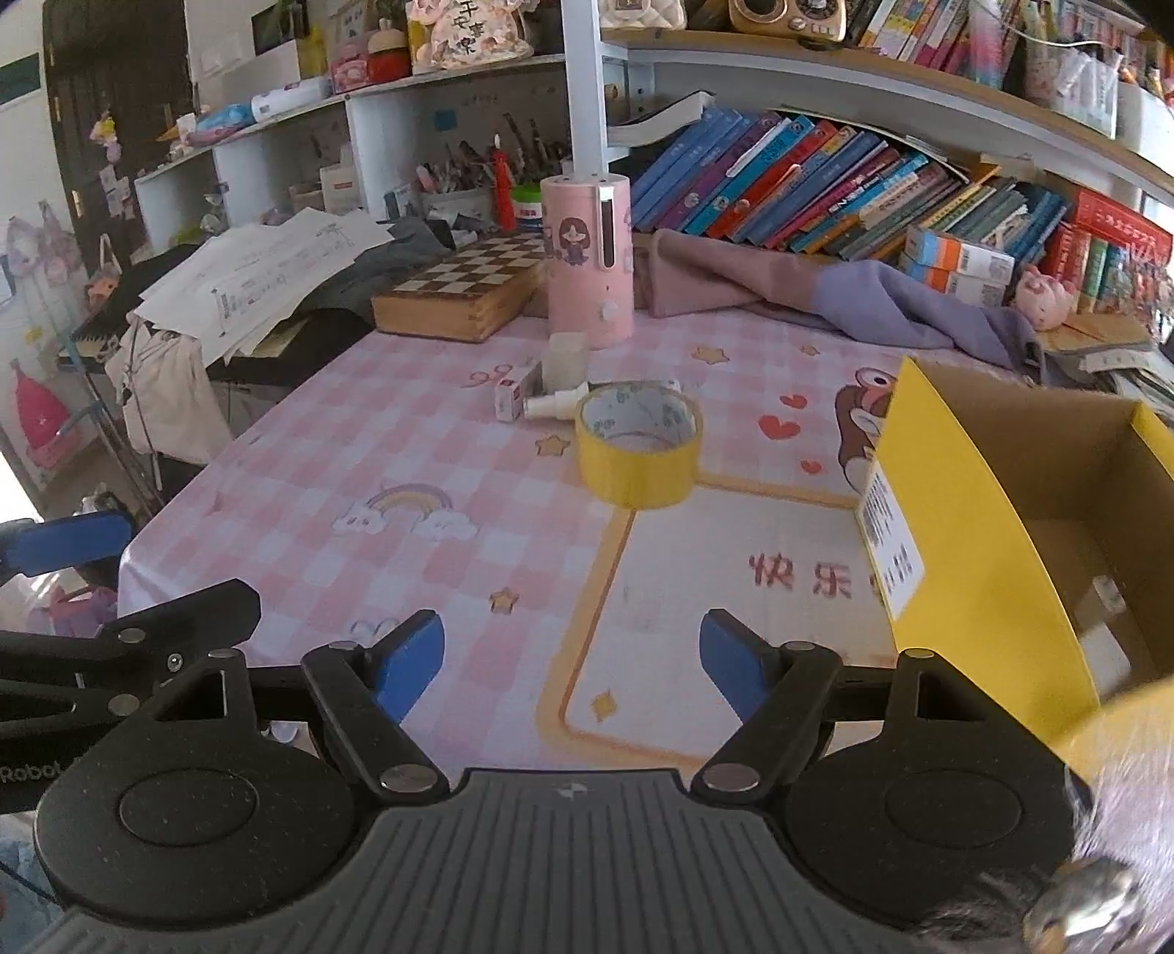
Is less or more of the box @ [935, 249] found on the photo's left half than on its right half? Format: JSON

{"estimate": "less"}

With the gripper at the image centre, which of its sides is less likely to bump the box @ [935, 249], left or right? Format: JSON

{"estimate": "left"}

